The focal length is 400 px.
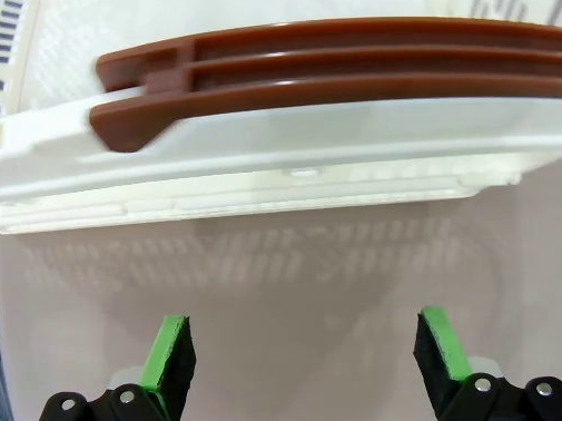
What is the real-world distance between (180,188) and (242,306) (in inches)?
4.94

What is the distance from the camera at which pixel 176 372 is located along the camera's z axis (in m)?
0.12

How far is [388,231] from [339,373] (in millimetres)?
101

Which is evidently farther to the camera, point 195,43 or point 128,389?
point 128,389

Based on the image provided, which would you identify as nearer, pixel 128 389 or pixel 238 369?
pixel 128 389

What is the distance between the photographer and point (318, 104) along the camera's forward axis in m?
0.07

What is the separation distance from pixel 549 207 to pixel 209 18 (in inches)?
11.50

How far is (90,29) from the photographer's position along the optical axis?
30.0 cm

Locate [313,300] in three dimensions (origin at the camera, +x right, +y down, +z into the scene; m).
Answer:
(0.021, 0.059, 0.259)

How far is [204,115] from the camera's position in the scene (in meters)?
0.07

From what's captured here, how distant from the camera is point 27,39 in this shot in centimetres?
30.2

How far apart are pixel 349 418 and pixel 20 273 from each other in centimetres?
28.1

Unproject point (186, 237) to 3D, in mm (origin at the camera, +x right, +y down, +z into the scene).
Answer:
(-65, 19, 273)

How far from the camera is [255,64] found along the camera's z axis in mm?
65

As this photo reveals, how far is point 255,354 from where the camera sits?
26.0cm

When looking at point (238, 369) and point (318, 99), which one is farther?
point (238, 369)

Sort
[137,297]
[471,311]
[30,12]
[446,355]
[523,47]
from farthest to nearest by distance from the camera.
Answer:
[30,12] → [137,297] → [471,311] → [446,355] → [523,47]

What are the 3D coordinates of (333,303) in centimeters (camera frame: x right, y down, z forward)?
(3.4, 6.1, 25.8)

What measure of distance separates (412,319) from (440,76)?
21.9 cm

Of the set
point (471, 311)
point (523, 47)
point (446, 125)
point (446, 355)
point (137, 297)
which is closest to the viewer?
point (523, 47)

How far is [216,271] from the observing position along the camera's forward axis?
0.27 metres

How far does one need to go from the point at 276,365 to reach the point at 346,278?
0.07 m

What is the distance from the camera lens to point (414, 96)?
0.07m
